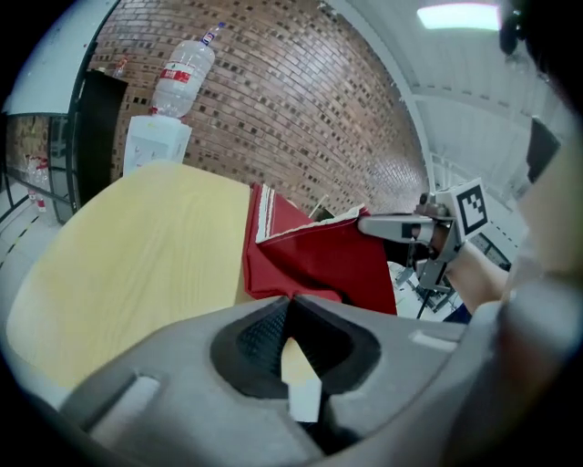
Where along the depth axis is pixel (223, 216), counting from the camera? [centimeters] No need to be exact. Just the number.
29
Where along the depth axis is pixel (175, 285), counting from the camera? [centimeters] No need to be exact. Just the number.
13
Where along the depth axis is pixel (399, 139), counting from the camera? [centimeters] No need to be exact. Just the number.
143
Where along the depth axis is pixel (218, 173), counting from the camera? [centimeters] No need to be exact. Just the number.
103
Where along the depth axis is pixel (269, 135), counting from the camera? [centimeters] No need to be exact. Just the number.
99
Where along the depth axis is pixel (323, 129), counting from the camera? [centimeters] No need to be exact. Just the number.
110
